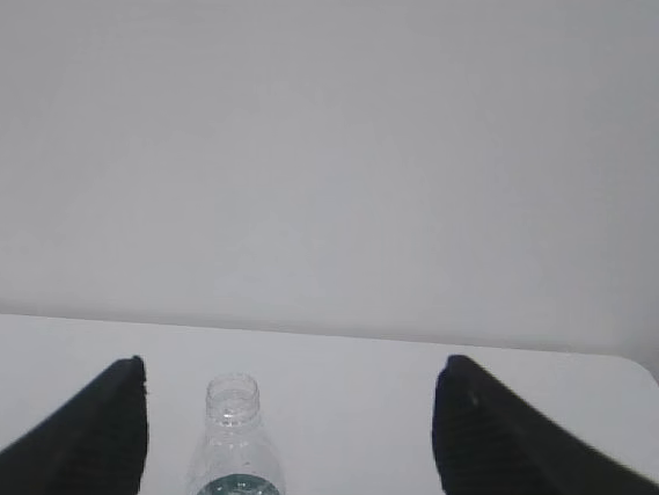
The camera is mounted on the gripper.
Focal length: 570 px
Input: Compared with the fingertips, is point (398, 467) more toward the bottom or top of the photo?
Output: Point (398, 467) is closer to the bottom edge than the fingertips.
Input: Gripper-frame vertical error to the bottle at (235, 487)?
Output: I'd say 17.2 cm down.
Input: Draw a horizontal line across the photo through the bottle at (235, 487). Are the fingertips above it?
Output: Yes.
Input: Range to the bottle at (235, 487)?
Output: Approximately 31.4 cm.
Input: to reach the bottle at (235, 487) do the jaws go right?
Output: No.
